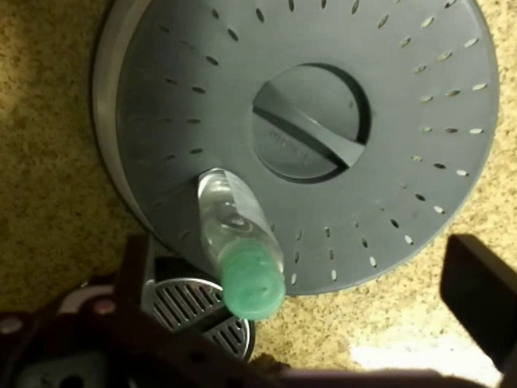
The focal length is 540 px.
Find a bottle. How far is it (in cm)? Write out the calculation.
Position in the image: (238, 232)
Edges: (206, 256), (271, 232)
Size in pixels = sqrt((271 - 206)^2 + (256 - 232)^2) = 69 px
Actual size: about 2.9 cm
Depth = focal length * actual size / size in pixels = 540 * 2.9 / 69 = 22.7 cm
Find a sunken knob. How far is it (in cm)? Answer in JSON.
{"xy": [303, 132], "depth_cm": 29.1}
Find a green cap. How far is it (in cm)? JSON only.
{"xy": [252, 280], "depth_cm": 19.4}
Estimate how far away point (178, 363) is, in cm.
9.0
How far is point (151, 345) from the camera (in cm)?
9.6
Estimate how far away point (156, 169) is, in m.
0.296
